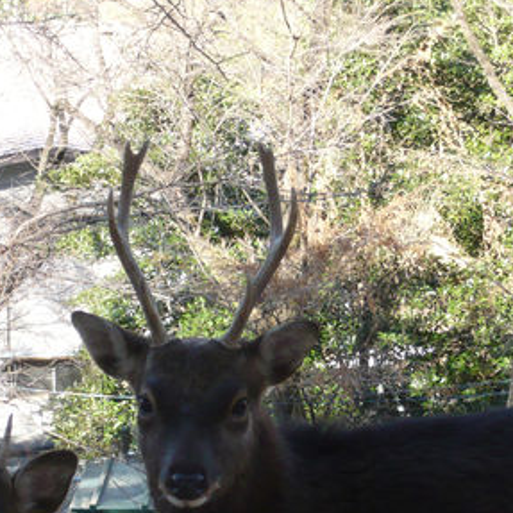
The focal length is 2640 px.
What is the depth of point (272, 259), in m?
3.430
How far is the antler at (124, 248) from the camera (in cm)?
348.0
